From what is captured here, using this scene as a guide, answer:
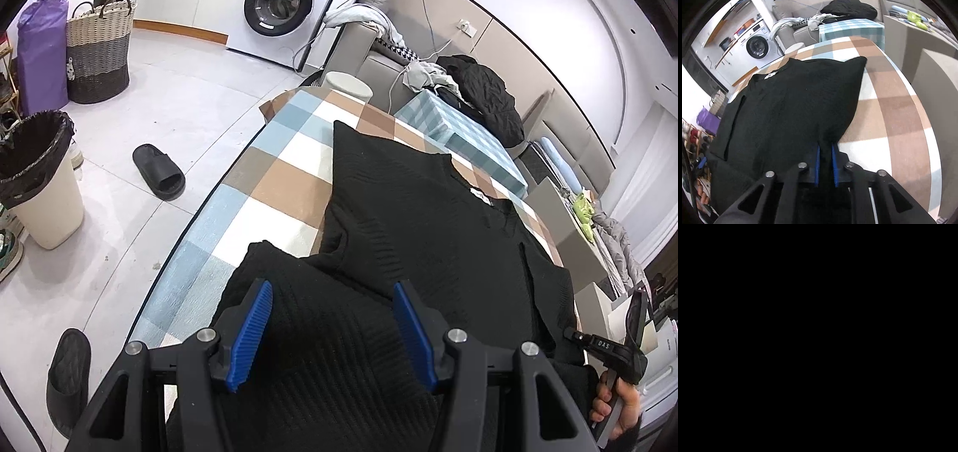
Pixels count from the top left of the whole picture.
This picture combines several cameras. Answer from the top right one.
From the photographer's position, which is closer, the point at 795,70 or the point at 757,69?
the point at 795,70

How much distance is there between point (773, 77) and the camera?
0.990ft

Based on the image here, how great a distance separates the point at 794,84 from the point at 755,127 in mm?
134

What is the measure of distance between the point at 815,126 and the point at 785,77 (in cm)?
19.1

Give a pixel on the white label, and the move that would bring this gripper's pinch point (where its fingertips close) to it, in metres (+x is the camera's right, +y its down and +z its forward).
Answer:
(771, 75), offset (-0.192, -0.191, 0.192)

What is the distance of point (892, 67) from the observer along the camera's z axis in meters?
0.201

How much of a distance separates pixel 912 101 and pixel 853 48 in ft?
0.805

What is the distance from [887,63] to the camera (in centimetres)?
21.3

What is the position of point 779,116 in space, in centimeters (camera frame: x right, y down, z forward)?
(-8.5, -0.4, 19.0)

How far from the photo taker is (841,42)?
1.067ft

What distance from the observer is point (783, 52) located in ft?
5.068

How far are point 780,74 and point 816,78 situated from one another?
152 millimetres

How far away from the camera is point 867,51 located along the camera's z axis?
0.256 meters

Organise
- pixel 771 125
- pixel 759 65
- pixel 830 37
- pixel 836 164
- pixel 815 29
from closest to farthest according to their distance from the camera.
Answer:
pixel 836 164, pixel 771 125, pixel 830 37, pixel 815 29, pixel 759 65

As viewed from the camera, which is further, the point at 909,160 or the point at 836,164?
the point at 909,160

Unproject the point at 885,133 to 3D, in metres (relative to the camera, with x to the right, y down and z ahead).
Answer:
(0.095, 0.023, 0.144)

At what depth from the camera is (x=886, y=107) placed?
0.532 ft

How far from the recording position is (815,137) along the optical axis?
0.521 ft
